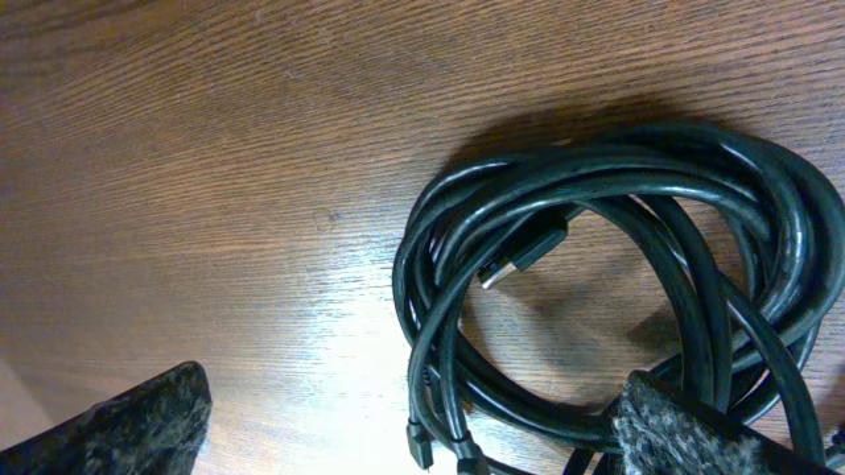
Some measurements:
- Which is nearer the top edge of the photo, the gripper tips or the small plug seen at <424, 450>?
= The gripper tips
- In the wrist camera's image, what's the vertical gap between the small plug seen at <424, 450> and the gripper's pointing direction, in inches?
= 4.5 down
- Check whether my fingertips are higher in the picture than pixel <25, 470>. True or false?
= True
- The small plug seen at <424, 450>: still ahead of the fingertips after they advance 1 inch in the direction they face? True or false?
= True
